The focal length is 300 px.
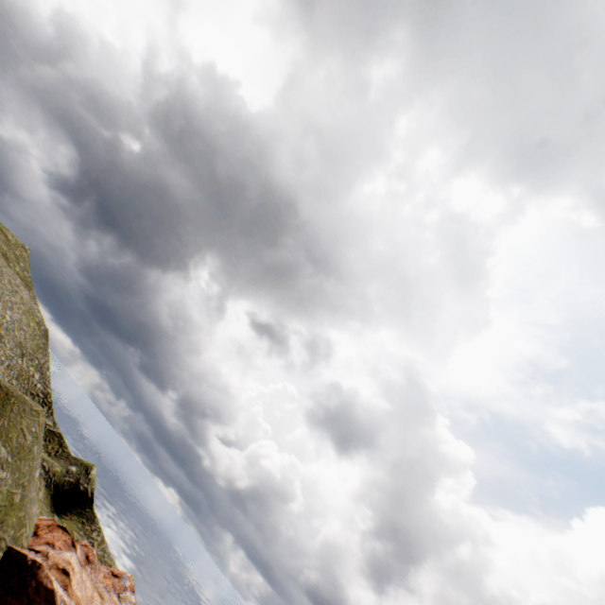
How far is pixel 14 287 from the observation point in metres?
49.1

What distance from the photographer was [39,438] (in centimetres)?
2444

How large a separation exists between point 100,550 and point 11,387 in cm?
2287

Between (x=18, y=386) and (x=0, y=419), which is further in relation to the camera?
(x=18, y=386)

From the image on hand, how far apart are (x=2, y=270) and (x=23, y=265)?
24.5m

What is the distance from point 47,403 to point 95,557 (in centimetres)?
2912

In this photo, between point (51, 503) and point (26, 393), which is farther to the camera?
point (26, 393)

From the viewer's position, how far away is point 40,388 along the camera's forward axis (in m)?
46.5

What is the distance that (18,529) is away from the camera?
826 inches

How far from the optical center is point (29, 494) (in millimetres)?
23016

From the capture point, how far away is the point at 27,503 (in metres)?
22.5

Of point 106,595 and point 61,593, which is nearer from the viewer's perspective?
point 61,593

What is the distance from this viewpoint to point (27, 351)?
46.8 metres

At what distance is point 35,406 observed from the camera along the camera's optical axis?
25.0 metres

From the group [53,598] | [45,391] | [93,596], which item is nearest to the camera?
[53,598]

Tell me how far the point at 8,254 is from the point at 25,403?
52.7 m

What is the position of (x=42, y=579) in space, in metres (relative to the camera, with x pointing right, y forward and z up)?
(-16.76, 19.47, -17.80)

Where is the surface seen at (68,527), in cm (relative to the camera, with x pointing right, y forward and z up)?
(-2574, 3328, -2470)

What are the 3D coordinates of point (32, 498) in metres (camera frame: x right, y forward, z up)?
(-21.15, 23.70, -15.37)

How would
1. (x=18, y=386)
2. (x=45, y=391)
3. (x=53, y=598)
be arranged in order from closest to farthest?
(x=53, y=598) < (x=18, y=386) < (x=45, y=391)

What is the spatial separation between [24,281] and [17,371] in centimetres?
2816

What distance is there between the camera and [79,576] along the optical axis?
2353 centimetres

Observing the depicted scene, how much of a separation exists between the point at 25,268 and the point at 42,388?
113 feet
